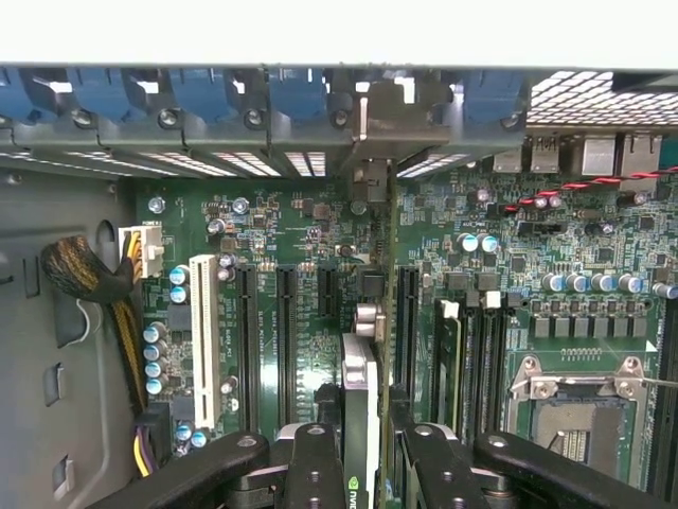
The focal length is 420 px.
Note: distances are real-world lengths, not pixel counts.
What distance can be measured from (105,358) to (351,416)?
125 mm

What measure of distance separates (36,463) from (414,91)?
0.582ft

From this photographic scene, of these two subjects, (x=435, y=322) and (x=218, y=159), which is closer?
(x=218, y=159)

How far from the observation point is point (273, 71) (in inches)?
3.23

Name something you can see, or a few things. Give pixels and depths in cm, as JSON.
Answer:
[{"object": "gpu", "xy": [361, 408], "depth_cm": 13.9}]

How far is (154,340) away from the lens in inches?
8.25

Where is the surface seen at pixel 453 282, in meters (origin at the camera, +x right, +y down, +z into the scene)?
(0.059, 0.012, 0.213)

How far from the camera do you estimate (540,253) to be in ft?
0.706

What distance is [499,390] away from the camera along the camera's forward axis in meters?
0.221

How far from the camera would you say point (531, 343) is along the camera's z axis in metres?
0.220

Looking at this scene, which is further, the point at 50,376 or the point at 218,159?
the point at 50,376

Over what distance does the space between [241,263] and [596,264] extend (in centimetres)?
18.5

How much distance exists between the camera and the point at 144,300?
21.3cm

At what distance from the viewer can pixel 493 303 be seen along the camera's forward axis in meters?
0.199

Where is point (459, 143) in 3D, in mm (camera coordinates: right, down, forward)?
(30, -29, 103)

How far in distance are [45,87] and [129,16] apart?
4.9cm

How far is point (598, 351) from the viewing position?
0.727 feet

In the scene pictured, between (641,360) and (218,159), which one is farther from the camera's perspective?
(641,360)
